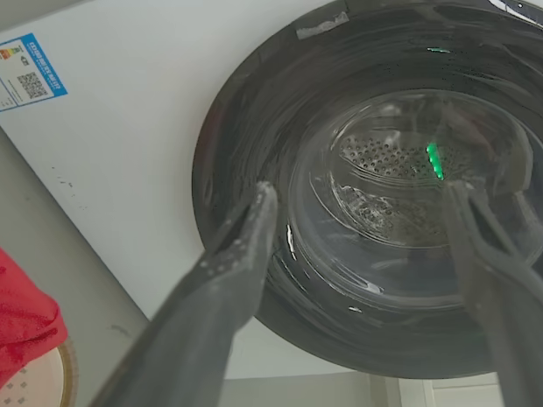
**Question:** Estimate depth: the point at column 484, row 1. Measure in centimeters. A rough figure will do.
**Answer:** 31

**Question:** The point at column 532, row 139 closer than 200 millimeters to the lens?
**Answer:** nope

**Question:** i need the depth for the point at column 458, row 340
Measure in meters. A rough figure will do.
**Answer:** 0.54

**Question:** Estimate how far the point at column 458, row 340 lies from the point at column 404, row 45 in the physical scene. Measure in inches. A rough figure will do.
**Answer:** 15

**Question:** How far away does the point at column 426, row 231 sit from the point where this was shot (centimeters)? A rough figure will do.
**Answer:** 53

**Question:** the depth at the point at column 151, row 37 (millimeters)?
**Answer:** 448

